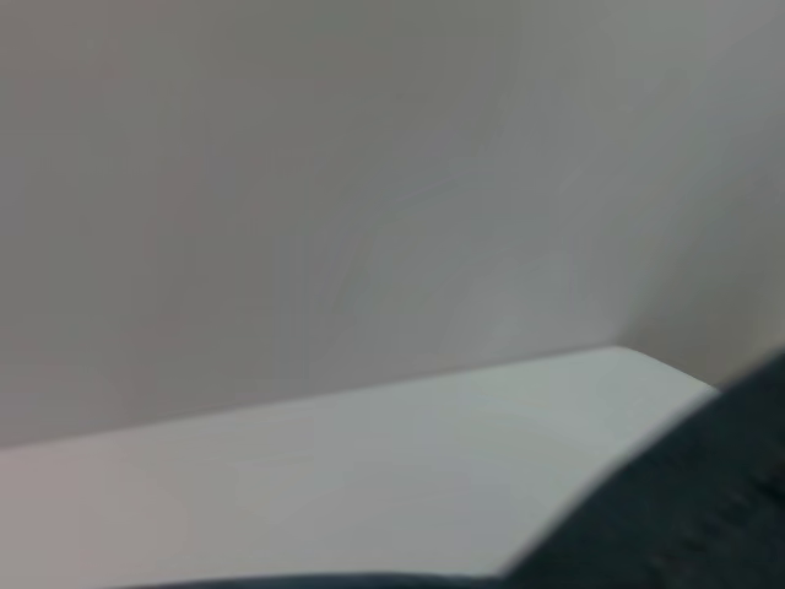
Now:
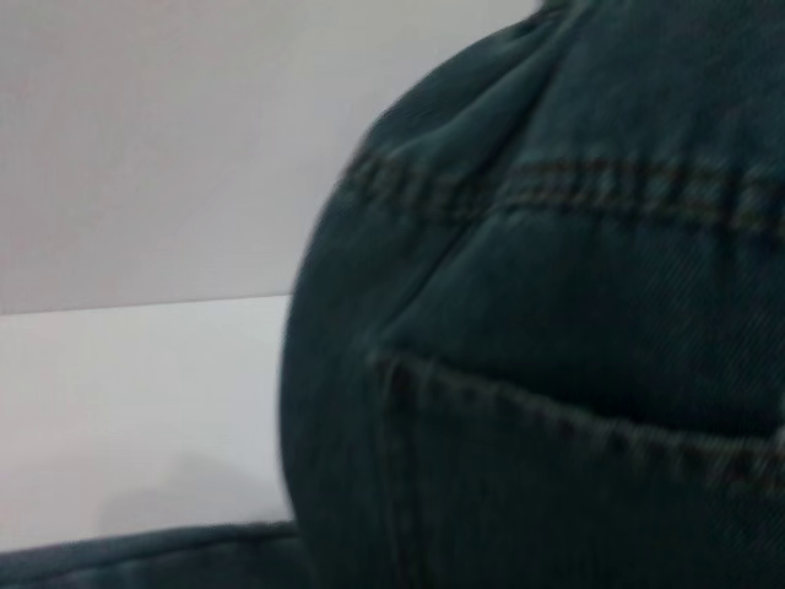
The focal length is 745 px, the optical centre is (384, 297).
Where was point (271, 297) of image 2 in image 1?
[512, 363]
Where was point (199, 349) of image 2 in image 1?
[473, 423]
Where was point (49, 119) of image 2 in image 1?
[366, 233]
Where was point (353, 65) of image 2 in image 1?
[596, 145]
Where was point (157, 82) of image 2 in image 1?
[444, 190]
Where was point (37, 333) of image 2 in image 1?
[347, 413]
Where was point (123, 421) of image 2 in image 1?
[442, 500]
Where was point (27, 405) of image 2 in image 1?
[367, 486]
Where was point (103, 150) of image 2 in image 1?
[399, 252]
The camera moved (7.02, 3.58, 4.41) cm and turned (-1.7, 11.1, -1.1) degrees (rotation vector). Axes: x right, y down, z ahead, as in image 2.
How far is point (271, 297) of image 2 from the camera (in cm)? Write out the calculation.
In image 1: (512, 363)
Lens distortion: small
Corrected for the turn = (512, 363) rotated by (1.7, -11.1, 1.1) degrees = (365, 341)
Shift in x = 365 - 271 = 94 px
Pixels from centre = 365 - 384 = -19 px
Depth = (focal length * move right - pixels from centre * move ahead) / shift = (745 * 7.02 - (-19) * 4.41) / 94 = (5229.9 - (-83.79)) / 94 = 5313.69 / 94 = 56.5 cm
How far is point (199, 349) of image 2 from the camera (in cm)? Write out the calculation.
In image 1: (473, 423)
Lens distortion: small
Corrected for the turn = (473, 423) rotated by (1.7, -11.1, 1.1) degrees = (326, 400)
Shift in x = 326 - 199 = 127 px
Pixels from centre = 326 - 384 = -58 px
Depth = (focal length * move right - pixels from centre * move ahead) / shift = (745 * 7.02 - (-58) * 4.41) / 127 = (5229.9 - (-255.78)) / 127 = 5485.68 / 127 = 43.2 cm
